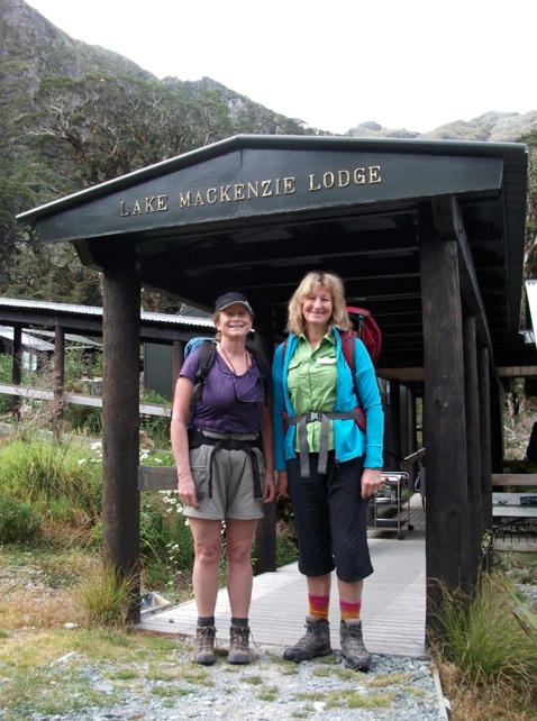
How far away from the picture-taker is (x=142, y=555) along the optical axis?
7.01 m

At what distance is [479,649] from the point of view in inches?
136

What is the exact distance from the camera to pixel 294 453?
387 cm

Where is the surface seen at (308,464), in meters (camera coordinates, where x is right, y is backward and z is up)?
(0.20, -3.75, -0.51)

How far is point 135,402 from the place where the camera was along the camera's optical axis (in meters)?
4.75

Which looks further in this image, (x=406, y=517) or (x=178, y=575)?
(x=406, y=517)

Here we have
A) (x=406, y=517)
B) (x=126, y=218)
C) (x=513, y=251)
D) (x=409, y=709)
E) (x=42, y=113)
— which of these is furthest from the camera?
(x=42, y=113)

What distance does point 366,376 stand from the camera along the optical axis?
3.81m

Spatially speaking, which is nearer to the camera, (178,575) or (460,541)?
(460,541)

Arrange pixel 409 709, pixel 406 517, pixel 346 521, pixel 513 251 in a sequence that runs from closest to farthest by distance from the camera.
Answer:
pixel 409 709 → pixel 346 521 → pixel 513 251 → pixel 406 517

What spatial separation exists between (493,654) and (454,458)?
969 mm

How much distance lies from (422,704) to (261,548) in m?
3.55

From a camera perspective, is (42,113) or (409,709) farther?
(42,113)

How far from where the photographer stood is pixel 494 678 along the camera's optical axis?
11.1 feet

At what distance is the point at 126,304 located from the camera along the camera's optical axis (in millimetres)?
4793

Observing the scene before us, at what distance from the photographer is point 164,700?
128 inches

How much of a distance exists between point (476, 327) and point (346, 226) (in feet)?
7.44

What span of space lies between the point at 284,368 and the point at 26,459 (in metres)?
5.07

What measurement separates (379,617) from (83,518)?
378cm

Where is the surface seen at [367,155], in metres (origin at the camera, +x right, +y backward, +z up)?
(0.52, -4.01, 1.08)

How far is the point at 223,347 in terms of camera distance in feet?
13.1

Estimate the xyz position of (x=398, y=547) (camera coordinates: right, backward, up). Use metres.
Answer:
(1.56, -9.15, -2.25)

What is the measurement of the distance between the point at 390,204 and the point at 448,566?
6.37 ft
